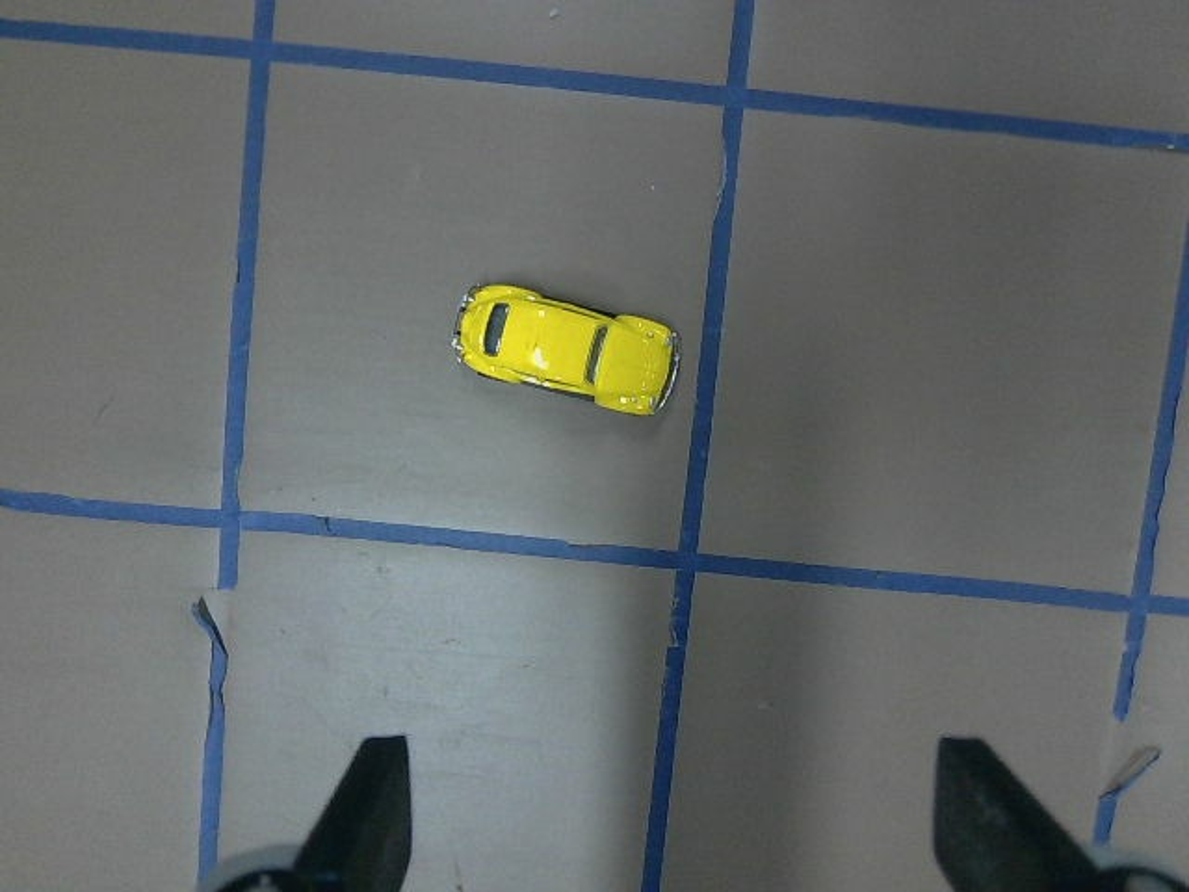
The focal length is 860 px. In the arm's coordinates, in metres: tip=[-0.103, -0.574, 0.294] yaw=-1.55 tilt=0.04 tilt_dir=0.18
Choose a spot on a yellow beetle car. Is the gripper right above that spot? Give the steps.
Yellow beetle car: at (517, 335)
Spot straight below the gripper: (627, 521)
Gap right in the picture: about -0.053 m
Gap up in the picture: about 0.096 m
Picture right, in the arm's axes = (cos(yaw), sin(yaw)) = (cos(-1.55), sin(-1.55)) = (0.021, -1.000)
Picture up, in the arm's axes = (-sin(yaw), cos(yaw)) = (1.000, 0.021)
Move = gap right * picture right + gap up * picture up = -0.053 * (0.021, -1.000) + 0.096 * (1.000, 0.021) = (0.095, 0.055) m
Goal = tip + move = (-0.103, -0.574) + (0.095, 0.055) = (-0.008, -0.519) m
Distance to move = sqrt(0.095^2 + 0.055^2) = 0.110 m
Lined up (within 0.02 m)? 0.110 >= 0.02, so no
